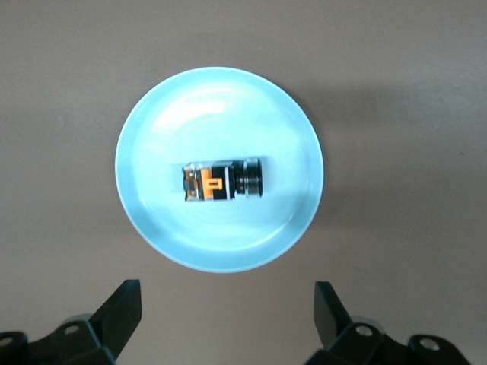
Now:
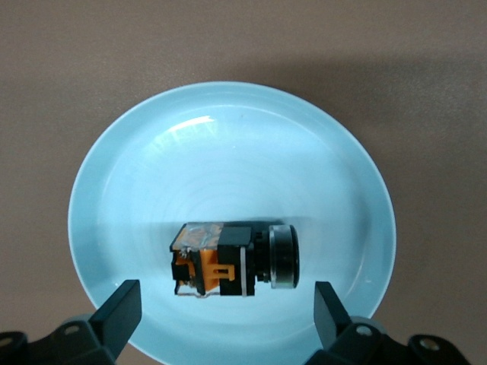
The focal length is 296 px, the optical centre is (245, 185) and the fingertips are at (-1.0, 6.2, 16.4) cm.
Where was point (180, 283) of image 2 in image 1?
[188, 193]
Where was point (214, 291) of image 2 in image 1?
[209, 197]
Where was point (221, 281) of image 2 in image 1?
[213, 191]
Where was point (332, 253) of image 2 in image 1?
[287, 180]
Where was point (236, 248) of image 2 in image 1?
[223, 167]
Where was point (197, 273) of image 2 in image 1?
[199, 186]
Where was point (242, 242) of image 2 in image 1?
[226, 164]
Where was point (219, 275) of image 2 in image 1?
[212, 186]
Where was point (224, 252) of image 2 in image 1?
[215, 170]
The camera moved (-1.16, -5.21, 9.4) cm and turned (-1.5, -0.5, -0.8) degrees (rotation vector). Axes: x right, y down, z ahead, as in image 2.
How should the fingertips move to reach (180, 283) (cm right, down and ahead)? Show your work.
In image 1: (188, 193)
Lens distortion: small
Corrected for the turn = (188, 193) rotated by (1.5, 0.5, 0.8) degrees = (191, 184)
Disparity in y = 184 - 283 = -99 px
Pixels from centre = 184 - 185 = -1 px
Depth = (focal length * move down - pixels from centre * move ahead) / disparity = (296 * (-5.21) - (-1) * 9.4) / (-99) = (-1542.16 - (-9.4)) / (-99) = -1532.76 / (-99) = 15.5 cm
Right of the camera = (x - centre x) * depth / focal length = (180 - 245) * 15.5 / 296 = -3.4 cm
Down from the camera = (y - centre y) * depth / focal length = (283 - 185) * 15.5 / 296 = 5.1 cm
Offset = (right, down, depth) - fingertips = (-3.4, 5.1, 15.5) - (-1.0, 6.2, 16.4) = (-2.4, -1.1, -0.9) cm
Would the fingertips close on that exact spot? maybe
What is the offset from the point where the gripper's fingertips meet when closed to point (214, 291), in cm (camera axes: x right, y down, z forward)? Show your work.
In image 1: (209, 197)
Lens distortion: small
Corrected for the turn = (209, 197) rotated by (1.5, 0.5, 0.8) degrees = (212, 189)
Disparity in y = 189 - 291 = -102 px
Pixels from centre = 189 - 185 = 4 px
Depth = (focal length * move down - pixels from centre * move ahead) / disparity = (296 * (-5.21) - 4 * 9.4) / (-102) = (-1542.16 - 37.6) / (-102) = -1579.76 / (-102) = 15.5 cm
Right of the camera = (x - centre x) * depth / focal length = (214 - 245) * 15.5 / 296 = -1.6 cm
Down from the camera = (y - centre y) * depth / focal length = (291 - 185) * 15.5 / 296 = 5.6 cm
Offset = (right, down, depth) - fingertips = (-1.6, 5.6, 15.5) - (-1.0, 6.2, 16.4) = (-0.6, -0.6, -0.9) cm
Would the fingertips close on that exact spot? yes
